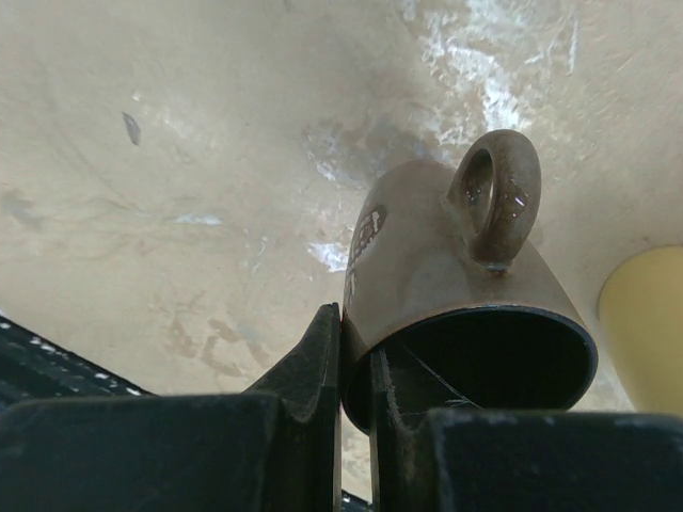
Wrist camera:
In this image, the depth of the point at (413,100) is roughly 201 mm.
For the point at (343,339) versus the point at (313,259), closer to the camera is the point at (343,339).
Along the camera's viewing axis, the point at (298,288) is 244 mm out.
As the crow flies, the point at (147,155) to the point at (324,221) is 89 mm.
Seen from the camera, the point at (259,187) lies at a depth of 223 mm.
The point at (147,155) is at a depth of 222 mm.
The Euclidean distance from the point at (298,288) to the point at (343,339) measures 128 mm.
